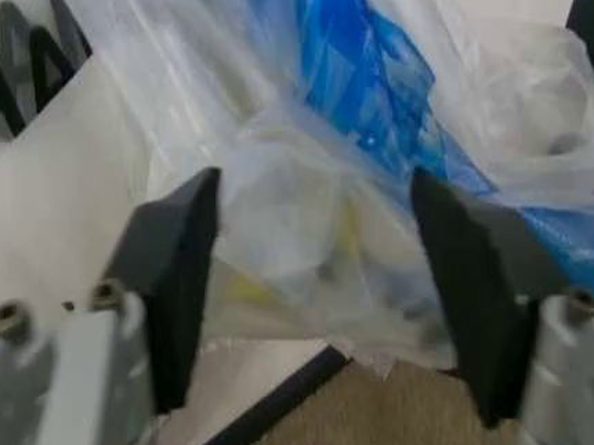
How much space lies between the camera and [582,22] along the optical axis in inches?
38.54

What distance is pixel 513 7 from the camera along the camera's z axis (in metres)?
0.445

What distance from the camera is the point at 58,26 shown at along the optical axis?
167 millimetres

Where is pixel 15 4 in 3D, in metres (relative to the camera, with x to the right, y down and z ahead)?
(-0.102, -0.059, 0.156)

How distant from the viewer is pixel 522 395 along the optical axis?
98 mm

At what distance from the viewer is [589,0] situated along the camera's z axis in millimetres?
1022

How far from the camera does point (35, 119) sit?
172 millimetres

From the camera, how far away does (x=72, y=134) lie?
0.183 m

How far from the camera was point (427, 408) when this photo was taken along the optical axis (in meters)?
0.584

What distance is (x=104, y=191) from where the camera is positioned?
20.2cm

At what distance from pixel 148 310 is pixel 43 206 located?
0.127 meters

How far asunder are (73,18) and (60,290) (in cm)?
9.4

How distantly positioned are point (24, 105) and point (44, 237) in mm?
45

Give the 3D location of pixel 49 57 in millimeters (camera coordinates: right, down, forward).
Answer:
(-96, -48, 168)

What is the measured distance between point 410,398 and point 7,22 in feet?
1.793

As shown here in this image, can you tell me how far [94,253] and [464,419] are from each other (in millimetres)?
513

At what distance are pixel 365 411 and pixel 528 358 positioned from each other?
0.508 m

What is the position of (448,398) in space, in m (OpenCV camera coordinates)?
(0.194, 0.169, 0.592)
